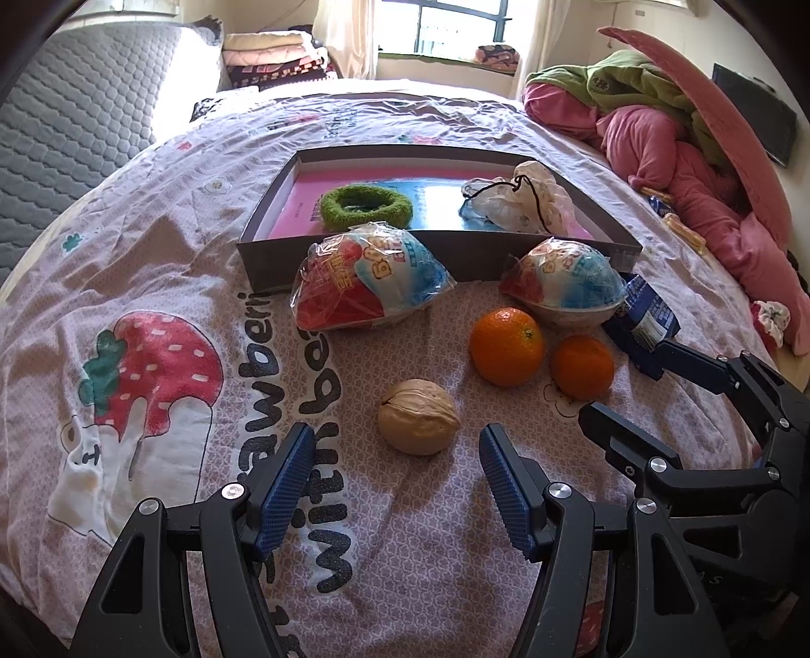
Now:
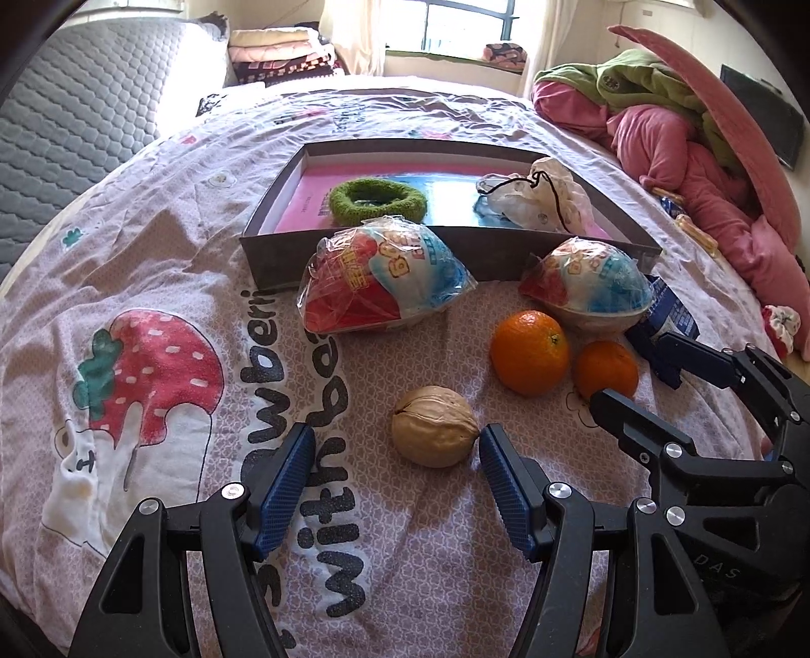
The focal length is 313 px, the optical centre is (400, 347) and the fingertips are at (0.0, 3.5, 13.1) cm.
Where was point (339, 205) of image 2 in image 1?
[330, 212]
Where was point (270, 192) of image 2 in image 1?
[264, 198]
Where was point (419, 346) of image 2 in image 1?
[403, 343]
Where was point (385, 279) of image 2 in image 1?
[369, 281]
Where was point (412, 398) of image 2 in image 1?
[396, 390]
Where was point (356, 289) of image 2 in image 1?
[343, 290]
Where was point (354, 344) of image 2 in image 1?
[342, 341]
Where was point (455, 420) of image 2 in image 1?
[435, 412]
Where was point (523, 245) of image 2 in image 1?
[502, 246]
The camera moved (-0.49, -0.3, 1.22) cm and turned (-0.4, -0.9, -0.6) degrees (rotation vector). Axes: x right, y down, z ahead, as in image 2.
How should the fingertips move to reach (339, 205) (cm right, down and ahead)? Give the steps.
Match in image 1: (330, 212)
Lens distortion: small
Corrected for the turn = (330, 212) rotated by (0.4, 0.9, 0.6) degrees = (336, 209)
Shift in y = 209 - 205 = 4 px, too small to triangulate
Depth by eye ~ 19.5 cm
Right of the camera ~ -4.1 cm
Down from the camera ~ -9.6 cm
Offset = (right, down, depth) - fingertips = (-4.1, -9.6, 19.5) - (0.0, 3.5, 13.1) = (-4.1, -13.1, 6.4) cm
Between the fingers? no
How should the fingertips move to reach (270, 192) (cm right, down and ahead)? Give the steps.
Match in image 1: (264, 198)
Lens distortion: too large to triangulate
Depth by eye ~ 19.9 cm
Right of the camera ~ -9.7 cm
Down from the camera ~ -11.6 cm
Offset = (right, down, depth) - fingertips = (-9.7, -11.6, 19.9) - (0.0, 3.5, 13.1) = (-9.7, -15.1, 6.8) cm
Between the fingers? no
